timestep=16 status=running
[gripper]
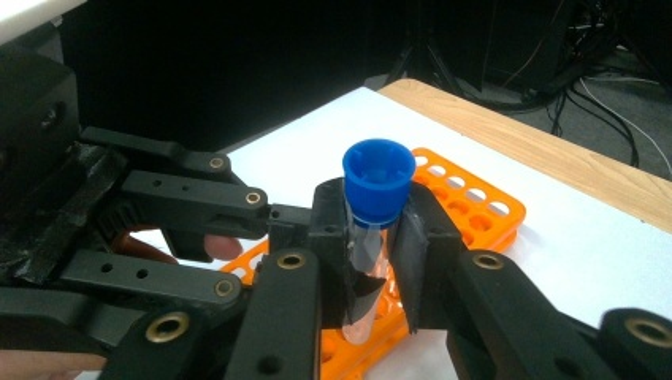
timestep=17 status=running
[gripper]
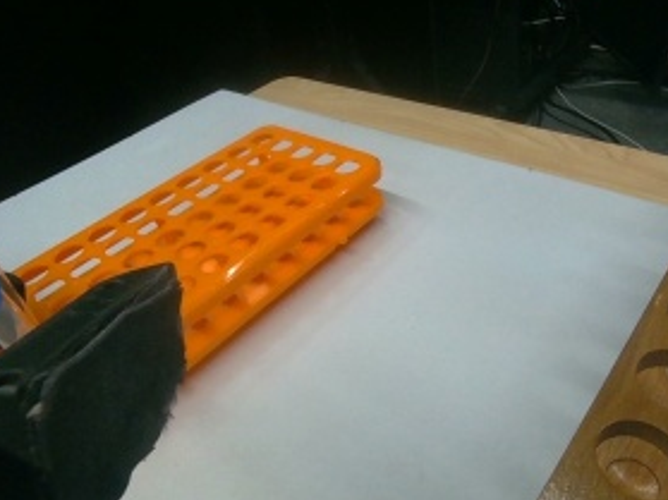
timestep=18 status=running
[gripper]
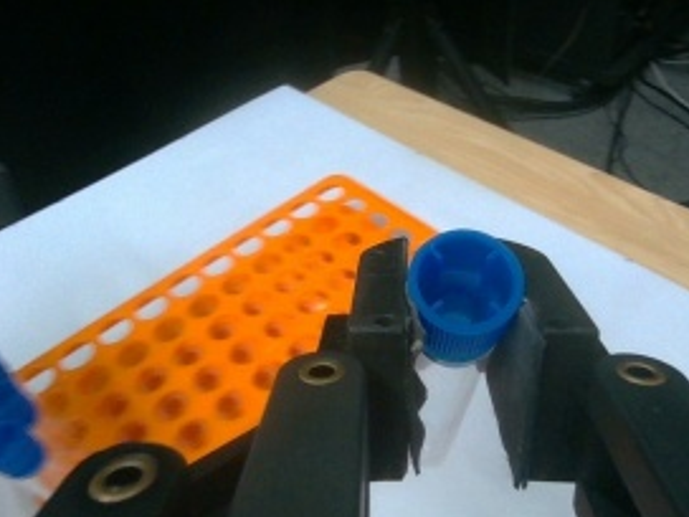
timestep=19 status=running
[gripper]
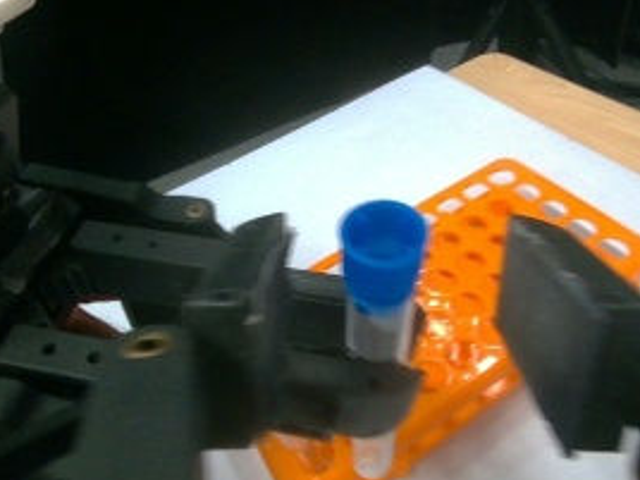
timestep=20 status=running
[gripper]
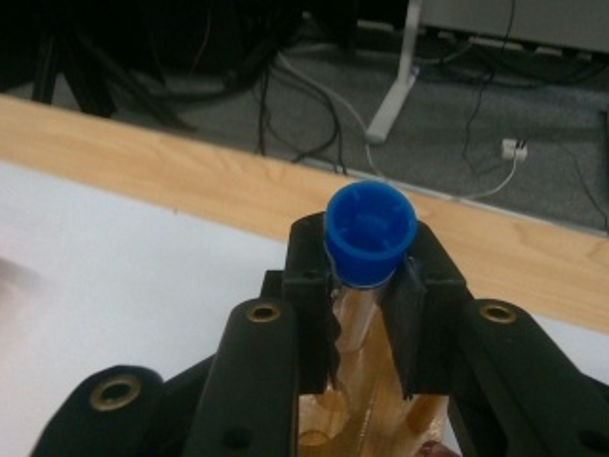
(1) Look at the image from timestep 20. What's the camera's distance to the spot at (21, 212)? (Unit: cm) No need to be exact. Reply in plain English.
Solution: Looking through the camera, the spot at (21, 212) is about 30 cm away.
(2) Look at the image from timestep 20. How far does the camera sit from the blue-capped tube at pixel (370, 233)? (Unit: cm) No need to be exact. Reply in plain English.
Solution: In camera coordinates, the blue-capped tube at pixel (370, 233) has a depth of 7 cm.
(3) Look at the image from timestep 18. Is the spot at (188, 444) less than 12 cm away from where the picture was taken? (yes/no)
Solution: No
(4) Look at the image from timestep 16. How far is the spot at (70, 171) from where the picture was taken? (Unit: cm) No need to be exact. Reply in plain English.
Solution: The spot at (70, 171) appears at a camera distance of 11 cm.
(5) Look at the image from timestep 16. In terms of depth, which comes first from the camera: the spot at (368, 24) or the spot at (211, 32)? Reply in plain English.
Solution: Of the spot at (211, 32) and the spot at (368, 24), the one nearer the lens is the spot at (211, 32).
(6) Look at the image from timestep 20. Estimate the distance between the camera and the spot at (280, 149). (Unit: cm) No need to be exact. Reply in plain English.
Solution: The spot at (280, 149) is at a depth of 137 cm.
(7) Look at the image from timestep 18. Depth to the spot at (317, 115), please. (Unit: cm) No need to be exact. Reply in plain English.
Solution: Seen from the camera, the spot at (317, 115) lies at a depth of 54 cm.
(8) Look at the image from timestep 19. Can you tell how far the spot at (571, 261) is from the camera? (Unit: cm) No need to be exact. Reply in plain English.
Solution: The spot at (571, 261) lies at roughly 8 cm from the camera.
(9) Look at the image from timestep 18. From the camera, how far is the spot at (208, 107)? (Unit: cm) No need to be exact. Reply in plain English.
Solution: The scene depth at the spot at (208, 107) is 128 cm.
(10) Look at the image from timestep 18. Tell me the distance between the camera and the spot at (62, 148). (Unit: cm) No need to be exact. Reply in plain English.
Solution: The spot at (62, 148) lies at roughly 107 cm from the camera.
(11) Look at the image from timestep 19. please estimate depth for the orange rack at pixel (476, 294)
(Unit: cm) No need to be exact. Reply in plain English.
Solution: From the lens, the orange rack at pixel (476, 294) is about 29 cm away.
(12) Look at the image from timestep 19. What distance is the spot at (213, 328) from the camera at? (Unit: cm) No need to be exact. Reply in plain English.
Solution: From where the picture was taken, the spot at (213, 328) is about 7 cm away.
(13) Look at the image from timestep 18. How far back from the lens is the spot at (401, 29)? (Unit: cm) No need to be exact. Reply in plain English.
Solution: The spot at (401, 29) sits 150 cm from the camera.
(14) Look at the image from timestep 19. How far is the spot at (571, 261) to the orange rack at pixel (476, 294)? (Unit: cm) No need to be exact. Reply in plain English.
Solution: The real-world distance between the spot at (571, 261) and the orange rack at pixel (476, 294) is approximately 22 cm.
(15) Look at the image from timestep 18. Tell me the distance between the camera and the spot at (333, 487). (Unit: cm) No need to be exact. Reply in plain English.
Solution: The spot at (333, 487) has a depth from the camera of 5 cm.
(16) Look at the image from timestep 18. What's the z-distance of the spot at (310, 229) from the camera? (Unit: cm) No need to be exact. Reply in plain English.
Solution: The spot at (310, 229) is at a depth of 35 cm.
